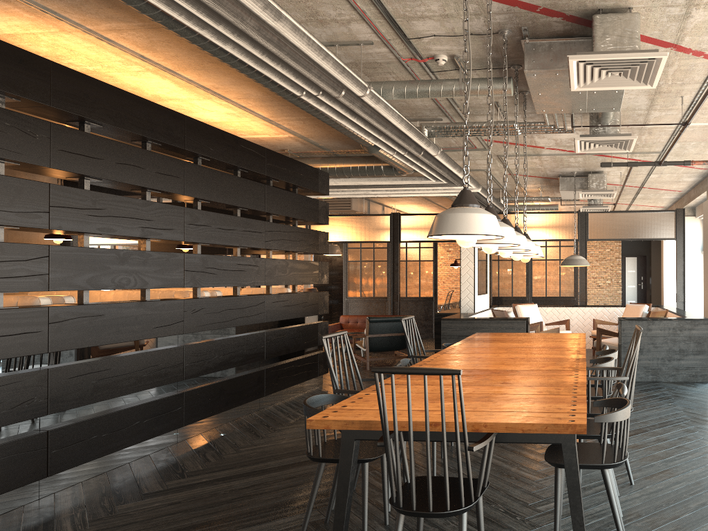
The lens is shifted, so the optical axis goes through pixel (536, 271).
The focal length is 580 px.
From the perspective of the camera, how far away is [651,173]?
9.54 metres

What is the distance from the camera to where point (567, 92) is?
15.2 ft

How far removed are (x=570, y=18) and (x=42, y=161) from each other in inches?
135

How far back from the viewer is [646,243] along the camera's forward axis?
746 inches

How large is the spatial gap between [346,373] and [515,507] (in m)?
1.35

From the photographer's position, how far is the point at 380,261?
43.4 feet

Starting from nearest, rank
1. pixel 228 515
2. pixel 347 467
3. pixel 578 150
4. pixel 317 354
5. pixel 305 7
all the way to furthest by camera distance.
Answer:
pixel 347 467, pixel 228 515, pixel 305 7, pixel 578 150, pixel 317 354

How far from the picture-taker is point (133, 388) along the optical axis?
4.26m

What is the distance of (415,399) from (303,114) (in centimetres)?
445

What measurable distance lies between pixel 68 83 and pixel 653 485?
4630 mm

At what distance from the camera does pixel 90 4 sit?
3.62 metres

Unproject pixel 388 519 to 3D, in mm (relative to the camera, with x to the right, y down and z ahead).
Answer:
(-831, 1407, 3258)

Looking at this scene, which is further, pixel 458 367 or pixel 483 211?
pixel 458 367

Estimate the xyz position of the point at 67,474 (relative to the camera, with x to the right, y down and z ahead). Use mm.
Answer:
(-3076, 1335, 3777)

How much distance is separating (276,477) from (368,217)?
8809 mm

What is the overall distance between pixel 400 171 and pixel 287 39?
431cm

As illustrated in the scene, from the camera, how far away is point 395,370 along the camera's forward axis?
217cm

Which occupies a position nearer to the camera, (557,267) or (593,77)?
(593,77)

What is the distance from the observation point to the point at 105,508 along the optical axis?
11.3 ft

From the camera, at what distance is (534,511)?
3365 millimetres

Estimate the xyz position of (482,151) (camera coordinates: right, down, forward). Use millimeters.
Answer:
(-740, -1642, 7899)

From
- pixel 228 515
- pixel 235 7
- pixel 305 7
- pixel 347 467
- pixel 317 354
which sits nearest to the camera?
pixel 347 467

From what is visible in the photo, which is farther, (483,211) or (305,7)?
(305,7)
